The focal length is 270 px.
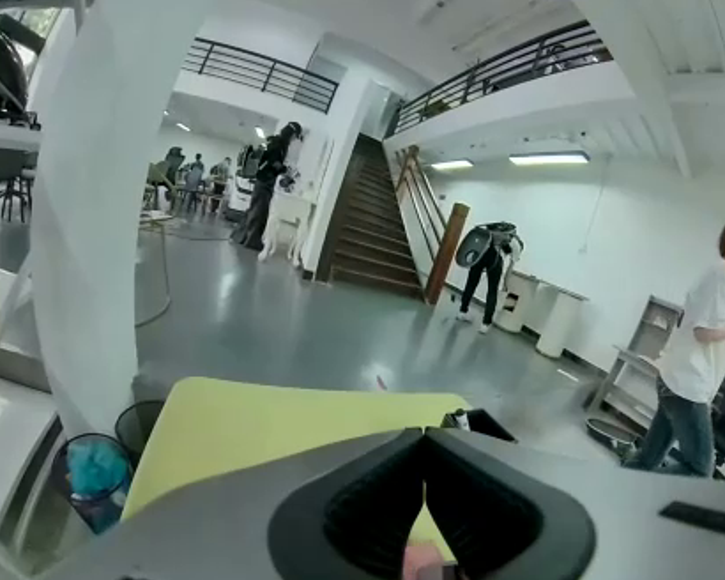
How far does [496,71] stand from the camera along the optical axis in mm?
3083

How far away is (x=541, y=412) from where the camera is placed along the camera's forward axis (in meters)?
1.553

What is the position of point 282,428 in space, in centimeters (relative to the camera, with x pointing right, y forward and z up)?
(-13.4, 40.3, -21.8)

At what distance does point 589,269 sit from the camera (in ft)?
7.687

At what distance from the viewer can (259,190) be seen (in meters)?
3.125

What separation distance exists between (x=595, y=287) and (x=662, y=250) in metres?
0.830

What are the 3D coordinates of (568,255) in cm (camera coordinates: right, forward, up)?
(242.3, 259.6, 43.8)

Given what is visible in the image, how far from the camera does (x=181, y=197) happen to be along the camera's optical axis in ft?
14.122

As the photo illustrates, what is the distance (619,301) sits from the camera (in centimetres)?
199.4

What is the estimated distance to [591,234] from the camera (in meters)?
2.360

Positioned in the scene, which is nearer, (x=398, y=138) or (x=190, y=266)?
(x=190, y=266)

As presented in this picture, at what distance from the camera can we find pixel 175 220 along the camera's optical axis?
3457 millimetres

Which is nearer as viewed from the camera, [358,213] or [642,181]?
[642,181]

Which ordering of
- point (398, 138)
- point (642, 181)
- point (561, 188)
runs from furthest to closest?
point (398, 138)
point (561, 188)
point (642, 181)

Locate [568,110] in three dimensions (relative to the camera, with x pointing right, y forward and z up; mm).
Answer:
(1792, 1737, 1700)

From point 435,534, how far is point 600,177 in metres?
3.760

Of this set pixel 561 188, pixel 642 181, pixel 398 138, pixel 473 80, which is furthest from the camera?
pixel 398 138

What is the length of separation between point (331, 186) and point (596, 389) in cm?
328.2

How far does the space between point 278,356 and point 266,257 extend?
177.6 centimetres

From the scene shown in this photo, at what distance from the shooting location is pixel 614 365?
5.692ft

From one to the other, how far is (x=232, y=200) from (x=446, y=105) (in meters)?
4.102

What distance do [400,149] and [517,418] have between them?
492.0 cm

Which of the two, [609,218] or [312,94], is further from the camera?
[312,94]
